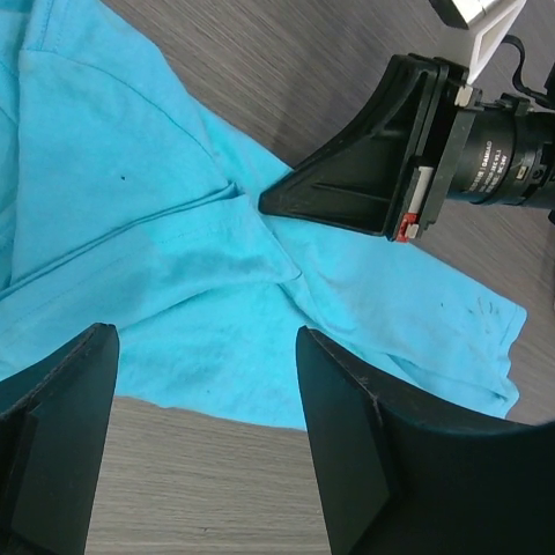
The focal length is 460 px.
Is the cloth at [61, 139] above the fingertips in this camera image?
Yes.
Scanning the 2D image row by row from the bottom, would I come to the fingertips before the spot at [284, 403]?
No.
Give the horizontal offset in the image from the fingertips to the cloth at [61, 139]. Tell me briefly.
Roughly 7.1 centimeters to the left for the cloth.
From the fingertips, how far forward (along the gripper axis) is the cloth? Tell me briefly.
Around 11.2 centimeters to go.
